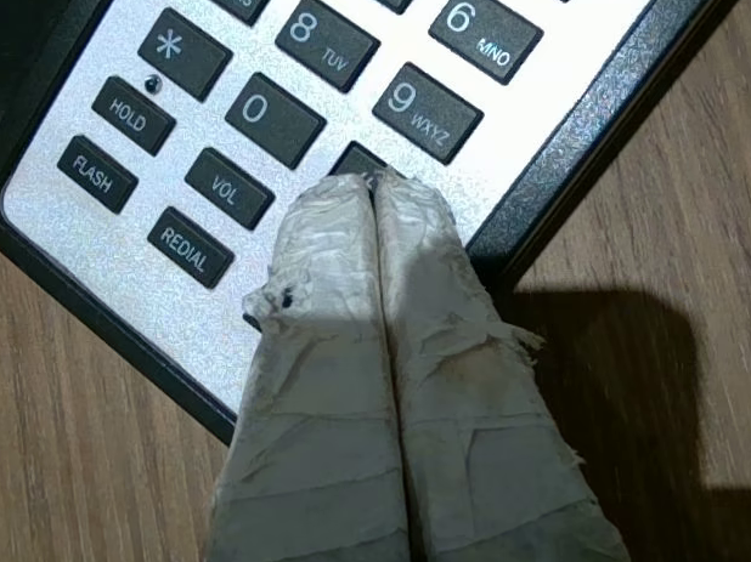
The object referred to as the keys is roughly 1.4 centimeters long.
